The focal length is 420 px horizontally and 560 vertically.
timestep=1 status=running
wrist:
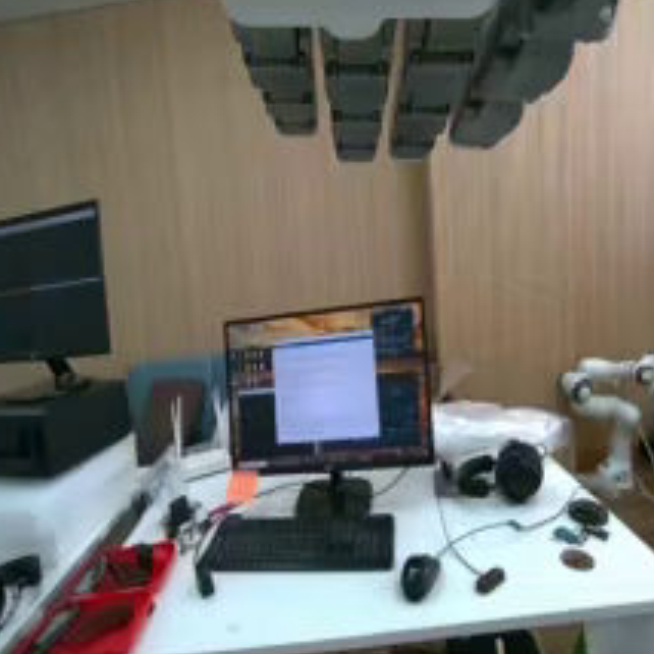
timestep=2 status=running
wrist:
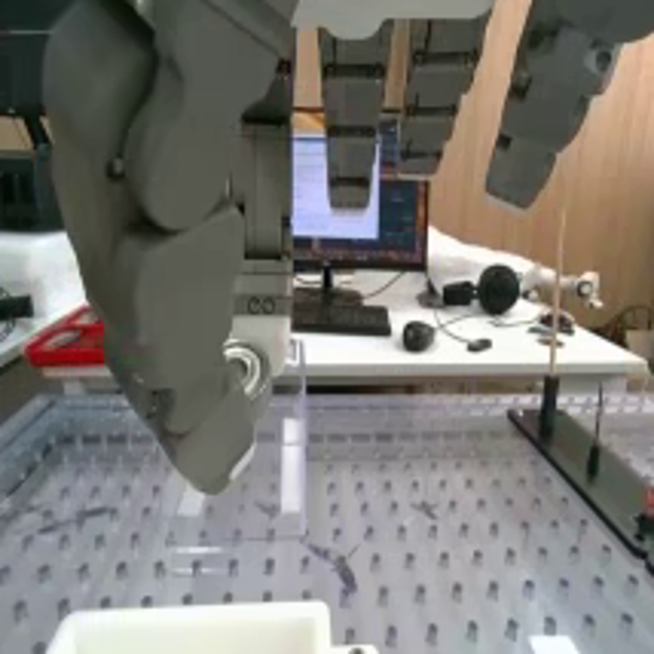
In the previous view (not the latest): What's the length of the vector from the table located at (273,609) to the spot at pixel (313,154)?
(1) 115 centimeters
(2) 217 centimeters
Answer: 2
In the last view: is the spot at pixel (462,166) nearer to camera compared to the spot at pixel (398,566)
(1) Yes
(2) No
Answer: 2
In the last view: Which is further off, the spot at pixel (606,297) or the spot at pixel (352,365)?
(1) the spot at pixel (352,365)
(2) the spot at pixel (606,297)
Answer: 2
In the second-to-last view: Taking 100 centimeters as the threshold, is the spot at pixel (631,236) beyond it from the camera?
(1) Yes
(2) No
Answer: 1
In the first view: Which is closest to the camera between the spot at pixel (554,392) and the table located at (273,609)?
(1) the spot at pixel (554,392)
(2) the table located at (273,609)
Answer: 2
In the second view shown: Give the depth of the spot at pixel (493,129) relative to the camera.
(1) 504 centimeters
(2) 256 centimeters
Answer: 2
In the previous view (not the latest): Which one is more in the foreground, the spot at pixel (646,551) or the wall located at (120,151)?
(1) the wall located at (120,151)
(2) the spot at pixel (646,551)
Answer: 2
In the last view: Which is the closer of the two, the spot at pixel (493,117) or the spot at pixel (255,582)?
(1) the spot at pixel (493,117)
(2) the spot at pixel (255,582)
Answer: 2
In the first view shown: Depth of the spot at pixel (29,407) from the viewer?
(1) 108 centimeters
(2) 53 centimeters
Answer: 1
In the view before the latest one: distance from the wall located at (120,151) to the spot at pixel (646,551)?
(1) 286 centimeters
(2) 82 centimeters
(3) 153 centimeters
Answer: 1
